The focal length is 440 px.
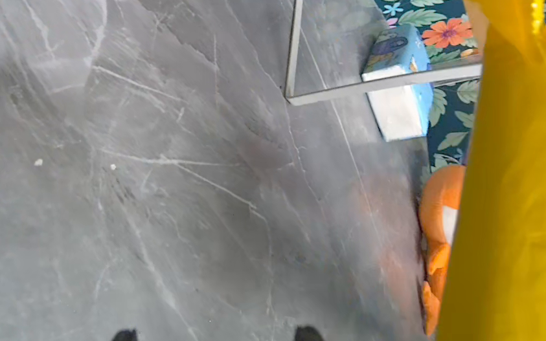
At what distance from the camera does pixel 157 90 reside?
0.790 ft

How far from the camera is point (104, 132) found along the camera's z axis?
0.206 meters

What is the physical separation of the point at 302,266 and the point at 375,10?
45.2 centimetres

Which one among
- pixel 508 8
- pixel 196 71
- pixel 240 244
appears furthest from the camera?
pixel 240 244

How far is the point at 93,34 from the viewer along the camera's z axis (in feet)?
0.667

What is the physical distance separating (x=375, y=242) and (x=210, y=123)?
314 millimetres

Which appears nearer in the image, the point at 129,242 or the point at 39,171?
the point at 39,171

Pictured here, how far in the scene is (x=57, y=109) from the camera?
18.4 centimetres

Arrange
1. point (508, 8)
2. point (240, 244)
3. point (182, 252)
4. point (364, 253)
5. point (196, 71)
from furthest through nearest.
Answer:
point (364, 253)
point (240, 244)
point (196, 71)
point (182, 252)
point (508, 8)

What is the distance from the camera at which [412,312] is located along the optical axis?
2.032 ft

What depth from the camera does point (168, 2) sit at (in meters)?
0.256

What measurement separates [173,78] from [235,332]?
0.152m

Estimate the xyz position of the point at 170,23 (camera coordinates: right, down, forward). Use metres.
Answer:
(-0.065, -0.085, 0.254)

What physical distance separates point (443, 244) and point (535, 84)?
537mm

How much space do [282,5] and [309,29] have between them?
0.187ft

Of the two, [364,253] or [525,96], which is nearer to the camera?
[525,96]

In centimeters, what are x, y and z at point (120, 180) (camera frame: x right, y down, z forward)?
(-7.8, 0.4, 21.3)

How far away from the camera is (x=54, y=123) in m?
0.182

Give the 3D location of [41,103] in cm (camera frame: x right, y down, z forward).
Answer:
(-10.2, -2.7, 17.7)

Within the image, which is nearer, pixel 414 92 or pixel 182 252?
pixel 182 252

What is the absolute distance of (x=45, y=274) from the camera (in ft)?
0.576

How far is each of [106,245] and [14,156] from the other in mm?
59

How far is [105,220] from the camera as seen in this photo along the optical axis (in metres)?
0.203
